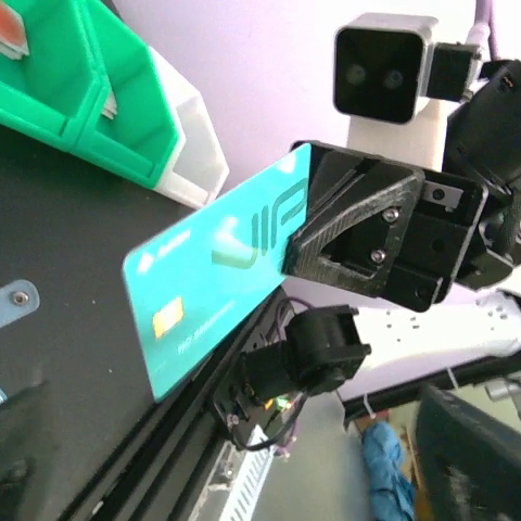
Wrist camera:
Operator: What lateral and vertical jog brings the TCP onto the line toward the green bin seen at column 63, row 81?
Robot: 15.8 cm left and 5.5 cm up, roughly.
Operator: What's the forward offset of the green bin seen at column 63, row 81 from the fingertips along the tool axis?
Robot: 33.5 cm or so.
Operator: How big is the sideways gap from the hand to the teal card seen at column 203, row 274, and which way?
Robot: 1.0 cm left.
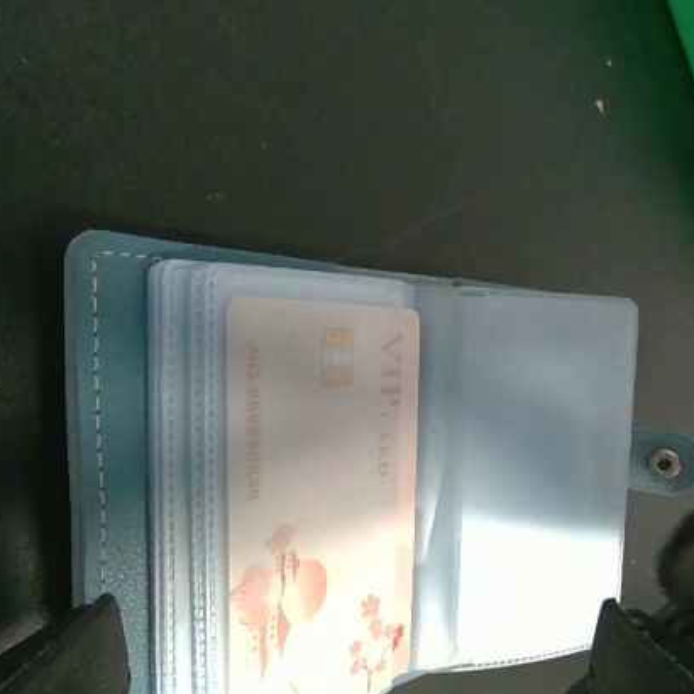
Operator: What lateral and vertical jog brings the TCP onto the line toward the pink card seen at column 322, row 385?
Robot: 0.8 cm left and 2.0 cm up, roughly.
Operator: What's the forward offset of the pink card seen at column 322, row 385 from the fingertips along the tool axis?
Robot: 4.6 cm or so.
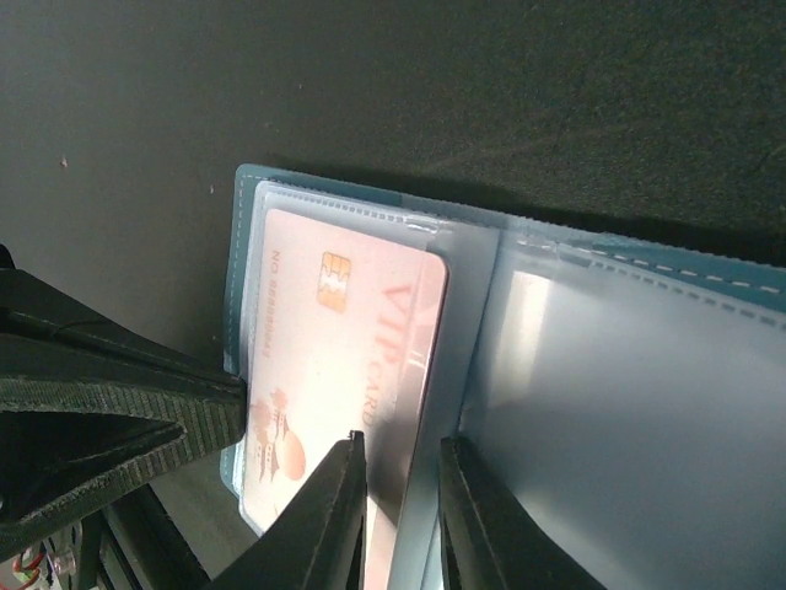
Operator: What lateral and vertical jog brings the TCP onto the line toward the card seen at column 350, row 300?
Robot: 1.0 cm left and 2.9 cm up, roughly.
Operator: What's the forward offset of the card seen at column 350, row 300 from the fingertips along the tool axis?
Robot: 1.3 cm or so.
